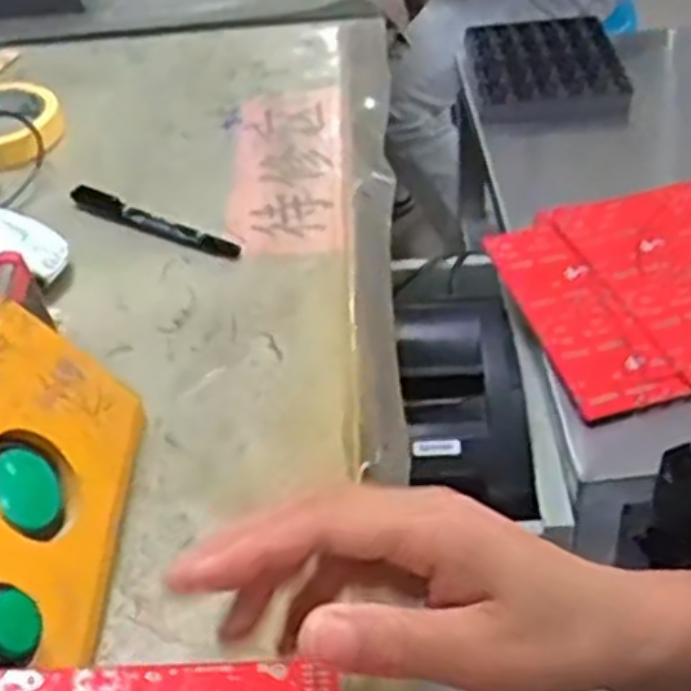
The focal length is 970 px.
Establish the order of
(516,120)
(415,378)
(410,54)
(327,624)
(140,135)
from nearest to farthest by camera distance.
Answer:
(327,624), (415,378), (140,135), (516,120), (410,54)

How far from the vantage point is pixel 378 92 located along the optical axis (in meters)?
0.743

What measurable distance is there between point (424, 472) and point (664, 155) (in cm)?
78.2

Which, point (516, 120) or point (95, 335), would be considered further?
point (516, 120)

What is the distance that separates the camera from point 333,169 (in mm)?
647

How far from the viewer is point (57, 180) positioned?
2.254ft

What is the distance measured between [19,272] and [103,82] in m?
0.339

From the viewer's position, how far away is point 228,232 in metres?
0.609

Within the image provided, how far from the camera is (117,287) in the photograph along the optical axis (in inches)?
22.88

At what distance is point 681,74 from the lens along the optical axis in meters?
1.042

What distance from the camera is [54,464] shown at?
42.9 cm

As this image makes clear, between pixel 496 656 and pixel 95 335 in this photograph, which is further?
pixel 95 335

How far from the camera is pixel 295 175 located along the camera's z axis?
2.138ft

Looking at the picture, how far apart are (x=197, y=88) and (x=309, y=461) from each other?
1.343 ft

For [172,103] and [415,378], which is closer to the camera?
[415,378]

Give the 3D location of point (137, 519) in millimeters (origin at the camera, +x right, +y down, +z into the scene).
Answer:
(-95, 80, 455)

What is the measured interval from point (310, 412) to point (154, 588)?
11.6 centimetres

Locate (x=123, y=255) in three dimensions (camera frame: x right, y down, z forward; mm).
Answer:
(-136, -55, 600)

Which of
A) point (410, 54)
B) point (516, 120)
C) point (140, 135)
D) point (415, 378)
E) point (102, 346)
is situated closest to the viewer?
point (102, 346)

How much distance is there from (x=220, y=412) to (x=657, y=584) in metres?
0.236

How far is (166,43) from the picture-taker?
2.690 feet

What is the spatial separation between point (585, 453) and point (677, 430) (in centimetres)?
6.1

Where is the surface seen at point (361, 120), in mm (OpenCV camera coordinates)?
(12, -161, 692)
